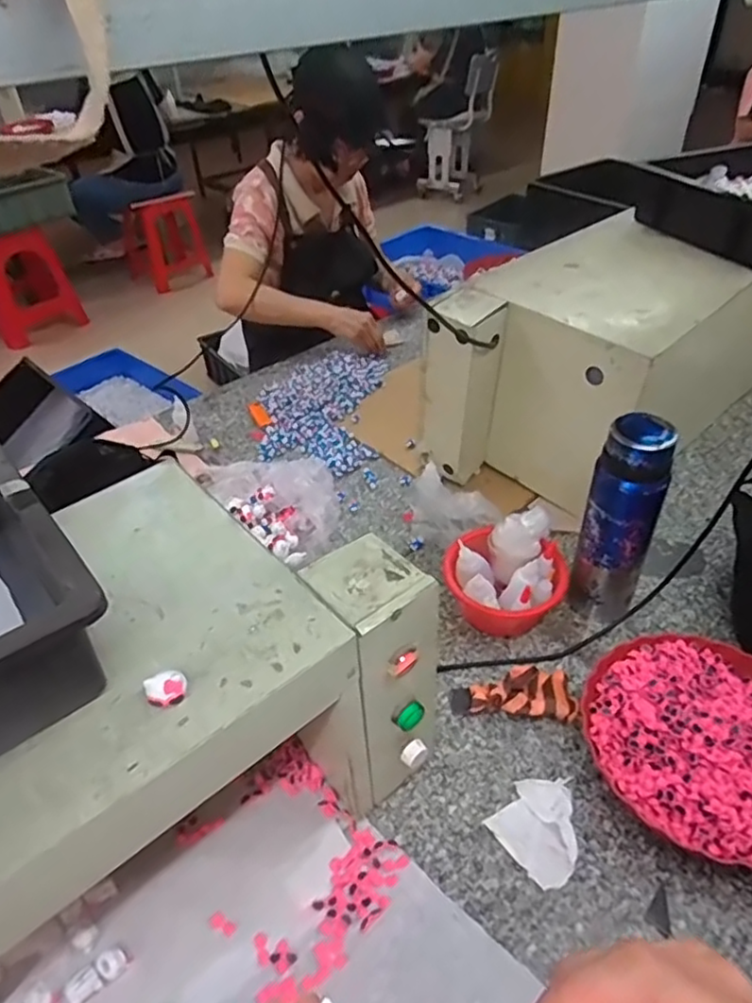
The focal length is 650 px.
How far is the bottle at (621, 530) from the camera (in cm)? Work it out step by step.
Edges: (652, 415), (584, 618)
Physical size ≈ 25.3 cm
Size in the image = √((652 - 584)² + (618 - 415)²) = 214 px
Distance = focal length · physical size / size in the image = 650 · 25.3 / 214 = 76.8 cm
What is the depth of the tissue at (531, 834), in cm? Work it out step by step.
Edges: (543, 780), (544, 891)
Physical size ≈ 11.0 cm
Size in the image = √((544 - 543)² + (891 - 780)²) = 111 px
Distance = focal length · physical size / size in the image = 650 · 11.0 / 111 = 64.4 cm
